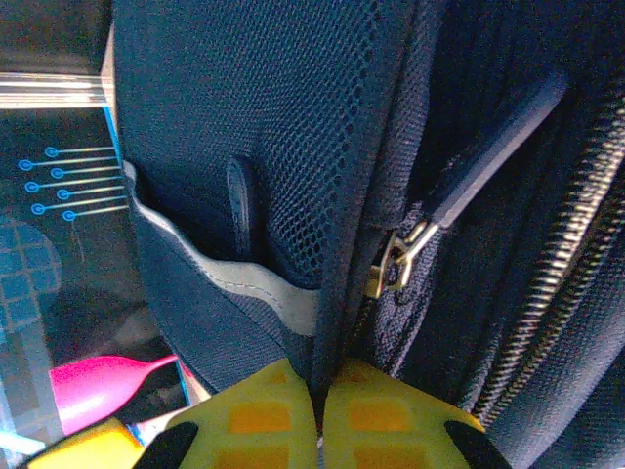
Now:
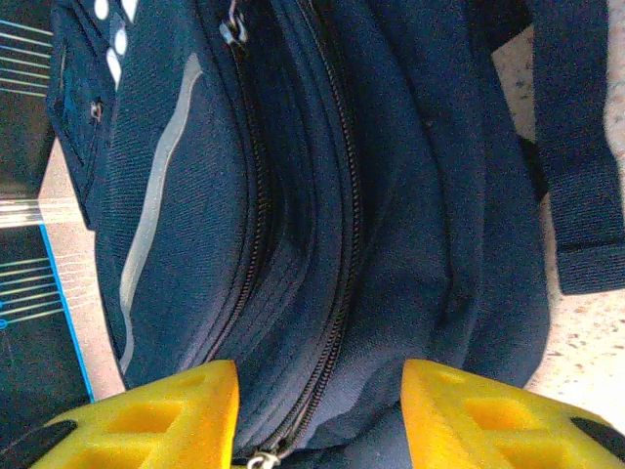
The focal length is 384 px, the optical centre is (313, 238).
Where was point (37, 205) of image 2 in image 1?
[100, 84]
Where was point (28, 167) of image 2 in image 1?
[89, 34]
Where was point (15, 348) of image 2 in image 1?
[84, 242]
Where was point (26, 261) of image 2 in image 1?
[91, 149]
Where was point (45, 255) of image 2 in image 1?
[110, 144]
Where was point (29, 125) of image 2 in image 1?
out of view
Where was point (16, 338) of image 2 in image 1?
[84, 232]
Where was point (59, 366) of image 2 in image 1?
[127, 265]
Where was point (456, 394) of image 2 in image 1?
on the gripper
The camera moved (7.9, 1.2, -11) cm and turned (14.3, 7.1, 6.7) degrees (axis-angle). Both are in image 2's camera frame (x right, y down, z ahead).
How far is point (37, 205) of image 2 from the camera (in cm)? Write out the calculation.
In image 1: (100, 84)
Lens distortion: small
Corrected for the turn = (100, 84) rotated by (-14.3, -7.1, -6.7) degrees = (37, 208)
Parallax in y = 208 - 205 = 3 px, too small to triangulate
Depth ≈ 75.0 cm
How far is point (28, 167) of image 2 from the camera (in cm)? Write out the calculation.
In image 1: (89, 34)
Lens distortion: small
Corrected for the turn = (89, 34) rotated by (-14.3, -7.1, -6.7) degrees = (27, 162)
Parallax in y = 162 - 167 = -5 px, too small to triangulate
Depth ≈ 66.3 cm
